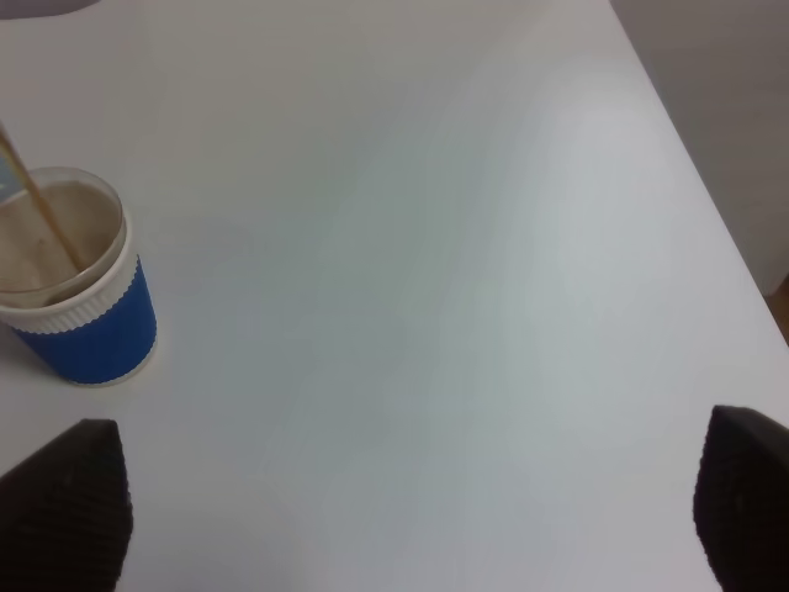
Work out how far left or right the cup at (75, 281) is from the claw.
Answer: 14.0 cm to the left, more or less.
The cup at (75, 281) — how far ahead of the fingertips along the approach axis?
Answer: About 20.3 cm.
